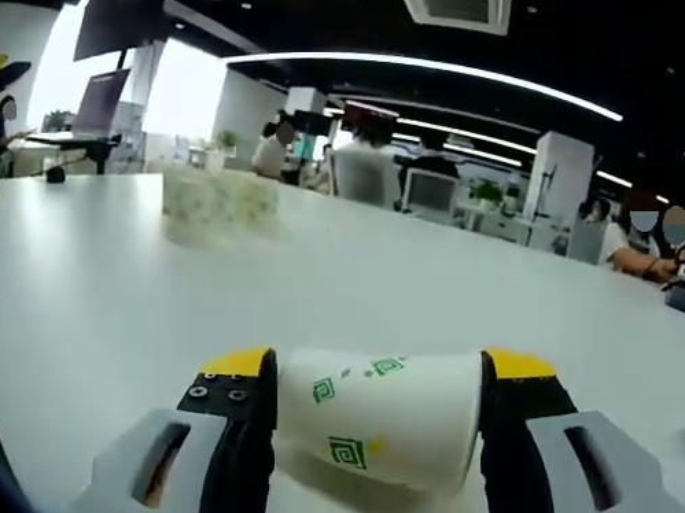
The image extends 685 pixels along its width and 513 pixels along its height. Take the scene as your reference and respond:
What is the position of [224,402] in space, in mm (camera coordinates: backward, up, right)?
(-78, -47, -38)

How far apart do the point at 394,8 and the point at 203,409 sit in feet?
12.232

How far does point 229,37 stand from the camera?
3.719m

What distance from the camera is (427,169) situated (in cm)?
232.8

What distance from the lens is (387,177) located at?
149.2cm

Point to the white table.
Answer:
(96,301)

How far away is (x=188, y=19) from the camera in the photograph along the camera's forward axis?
2966 mm

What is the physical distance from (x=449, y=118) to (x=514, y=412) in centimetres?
580.1

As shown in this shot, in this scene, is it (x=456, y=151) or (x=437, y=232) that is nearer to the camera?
(x=437, y=232)

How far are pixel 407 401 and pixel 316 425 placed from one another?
0.119 feet

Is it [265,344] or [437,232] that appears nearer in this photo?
[265,344]

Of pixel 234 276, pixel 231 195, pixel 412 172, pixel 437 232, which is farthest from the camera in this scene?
pixel 412 172

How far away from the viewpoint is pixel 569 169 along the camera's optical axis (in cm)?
373.6

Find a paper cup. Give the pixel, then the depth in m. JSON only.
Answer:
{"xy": [378, 421], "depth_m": 0.092}

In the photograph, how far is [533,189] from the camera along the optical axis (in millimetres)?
4067

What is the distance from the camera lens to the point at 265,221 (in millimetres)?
485

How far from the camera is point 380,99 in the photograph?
513.3 centimetres

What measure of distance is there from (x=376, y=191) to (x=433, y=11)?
2.037 meters

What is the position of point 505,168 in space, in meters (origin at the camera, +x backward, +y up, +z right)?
(-4.568, 1.586, 3.002)
